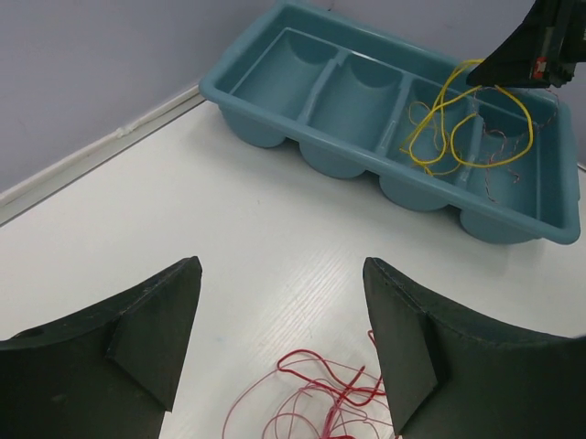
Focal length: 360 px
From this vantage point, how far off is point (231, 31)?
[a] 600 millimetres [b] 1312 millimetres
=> a
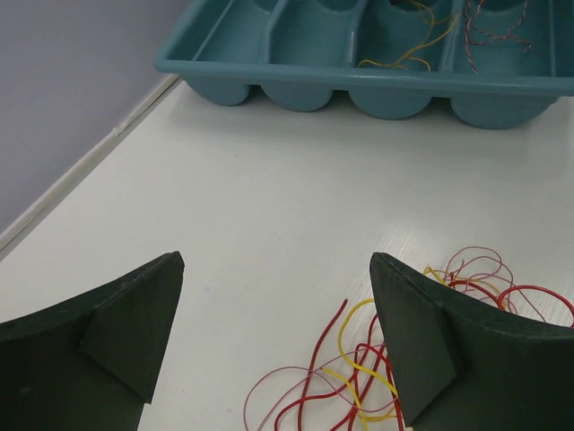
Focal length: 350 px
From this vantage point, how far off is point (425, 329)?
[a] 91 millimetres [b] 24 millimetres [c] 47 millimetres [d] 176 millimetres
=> a
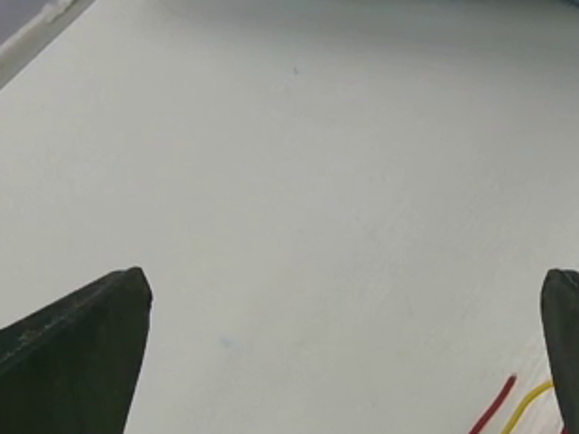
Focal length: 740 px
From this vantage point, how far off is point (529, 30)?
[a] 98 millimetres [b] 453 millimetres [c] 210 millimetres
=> b
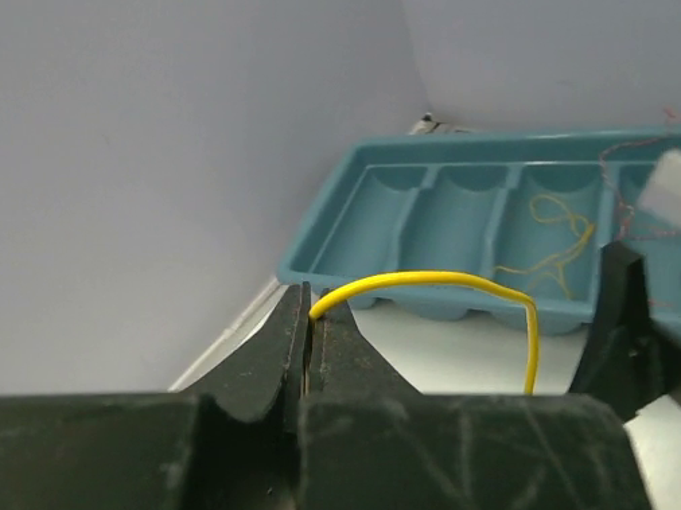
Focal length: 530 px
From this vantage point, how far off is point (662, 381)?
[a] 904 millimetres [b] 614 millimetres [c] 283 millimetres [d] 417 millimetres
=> c
